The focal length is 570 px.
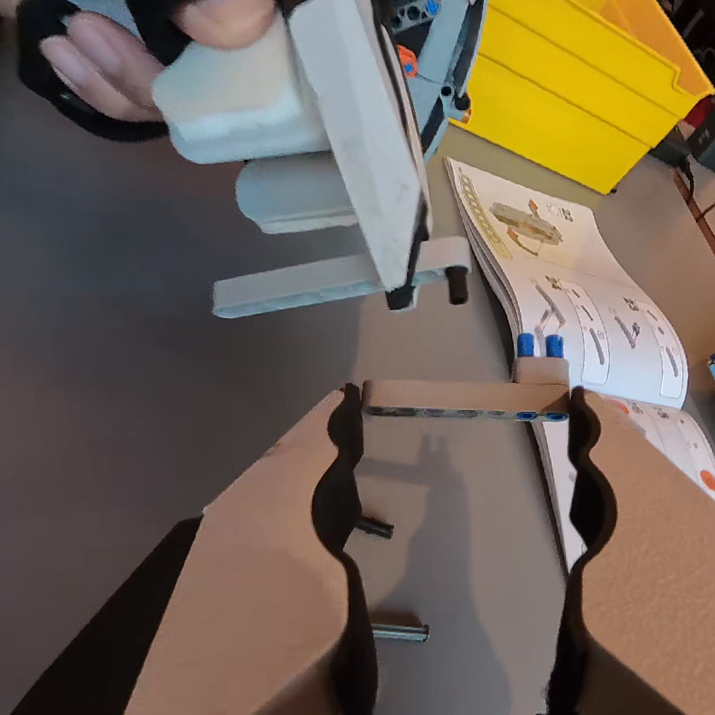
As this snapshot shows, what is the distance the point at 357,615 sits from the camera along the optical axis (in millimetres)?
83

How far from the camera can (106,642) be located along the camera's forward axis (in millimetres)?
75

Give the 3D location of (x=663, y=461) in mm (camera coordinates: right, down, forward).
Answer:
(56, 19, 93)

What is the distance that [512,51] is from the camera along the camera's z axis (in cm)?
37.8

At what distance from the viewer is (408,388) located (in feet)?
0.491

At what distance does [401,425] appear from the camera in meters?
0.235

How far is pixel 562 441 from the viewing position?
0.247 metres

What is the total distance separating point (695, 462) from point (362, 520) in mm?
196

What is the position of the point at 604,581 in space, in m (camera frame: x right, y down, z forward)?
(0.034, 0.031, 0.070)

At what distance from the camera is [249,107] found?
156 mm

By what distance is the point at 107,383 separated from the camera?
207mm

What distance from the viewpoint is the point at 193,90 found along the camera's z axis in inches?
6.43

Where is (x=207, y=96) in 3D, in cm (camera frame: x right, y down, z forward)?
(-3.3, -6.1, 16.1)
